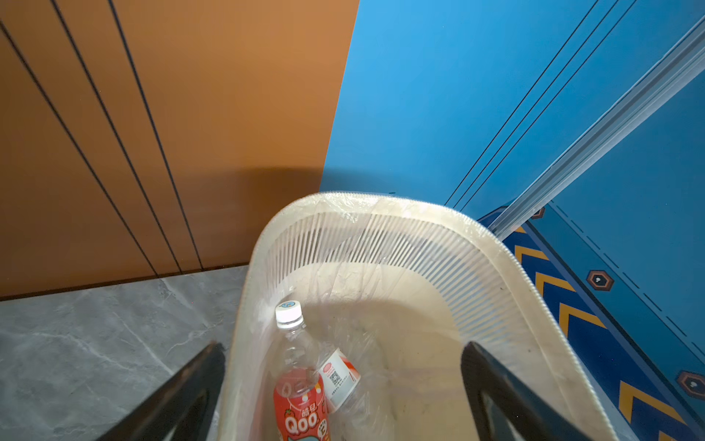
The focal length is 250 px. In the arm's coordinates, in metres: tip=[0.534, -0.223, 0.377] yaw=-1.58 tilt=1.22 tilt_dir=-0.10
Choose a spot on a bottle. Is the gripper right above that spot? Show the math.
Bottle: pixel (299, 395)
Going straight down, the gripper lands at: (285, 426)
Gap right in the image ≈ 0.011 m
Gap up in the image ≈ 0.024 m
Image right, in the arm's axes = (cos(yaw), sin(yaw)) = (cos(-1.58), sin(-1.58)) = (-0.009, -1.000)
Image up, in the arm's axes = (-sin(yaw), cos(yaw)) = (1.000, -0.009)
Move = gap right × image right + gap up × image up = 0.011 × (-0.009, -1.000) + 0.024 × (1.000, -0.009) = (0.024, -0.011) m
Target = tip + move = (0.534, -0.223) + (0.024, -0.011) = (0.558, -0.234) m
Distance to move = √(0.024² + (-0.011)²) = 0.026 m
Lined up (within 0.02 m)? 0.026 ≥ 0.02, so no
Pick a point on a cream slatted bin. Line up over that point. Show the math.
Cream slatted bin: pixel (395, 265)
Going straight down, the gripper lands at: (285, 426)
Gap right in the image ≈ 0.110 m
Gap up in the image ≈ 0.147 m
Image right, in the arm's axes = (cos(yaw), sin(yaw)) = (cos(-1.58), sin(-1.58)) = (-0.009, -1.000)
Image up, in the arm's axes = (-sin(yaw), cos(yaw)) = (1.000, -0.009)
Move = gap right × image right + gap up × image up = 0.110 × (-0.009, -1.000) + 0.147 × (1.000, -0.009) = (0.146, -0.111) m
Target = tip + move = (0.534, -0.223) + (0.146, -0.111) = (0.680, -0.334) m
Distance to move = √(0.146² + (-0.111)²) = 0.183 m
Lined up before the move (within 0.02 m)? 0.183 ≥ 0.02, so no
